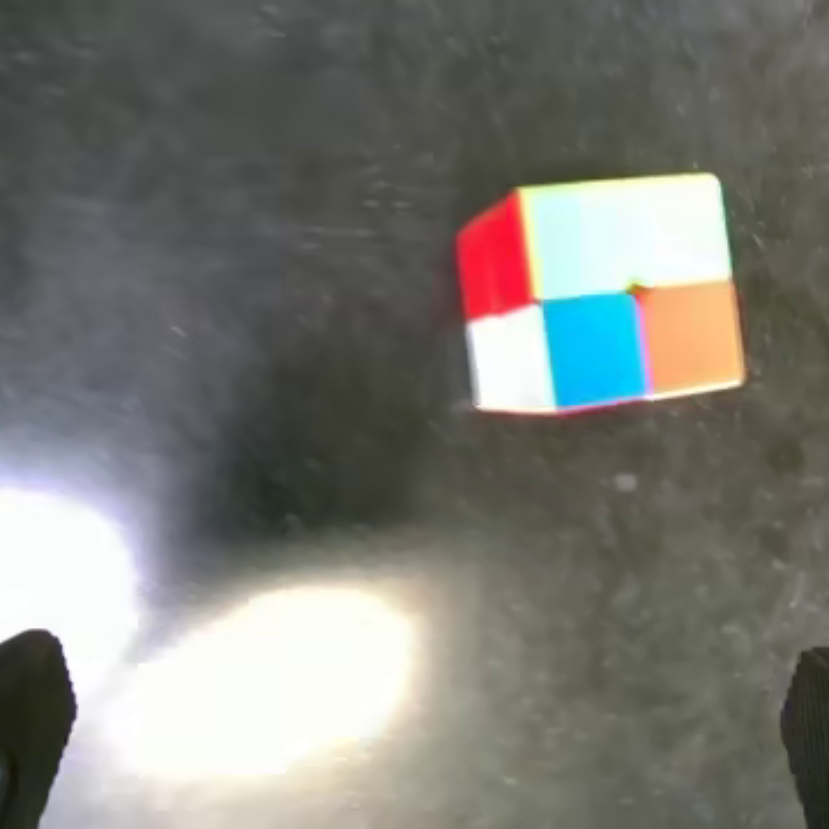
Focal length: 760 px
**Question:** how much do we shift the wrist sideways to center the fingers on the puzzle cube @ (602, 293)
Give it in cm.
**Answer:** 3.6 centimetres right, roughly.

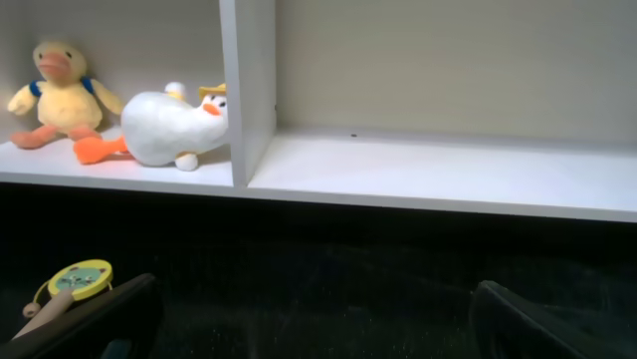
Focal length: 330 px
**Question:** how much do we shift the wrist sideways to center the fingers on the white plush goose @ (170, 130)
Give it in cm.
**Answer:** 14.4 centimetres left, roughly.

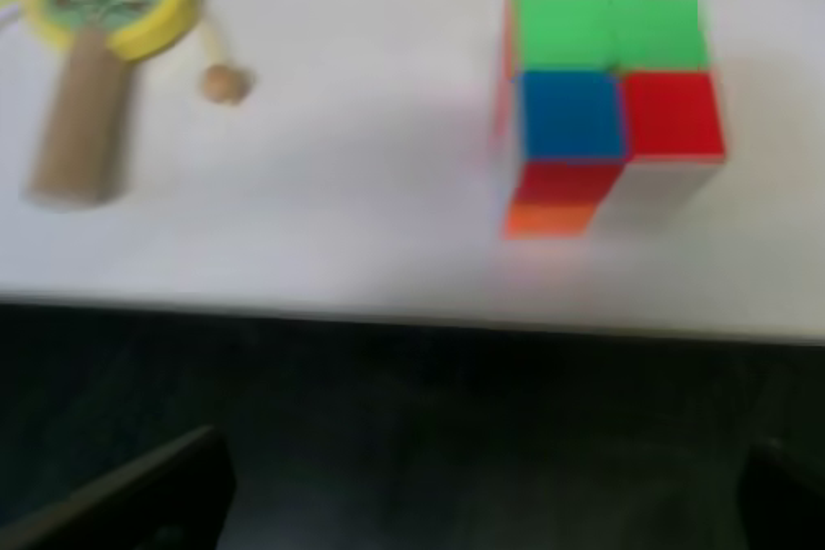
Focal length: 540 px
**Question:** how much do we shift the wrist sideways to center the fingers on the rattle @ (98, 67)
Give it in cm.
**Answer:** 12.3 centimetres left, roughly.

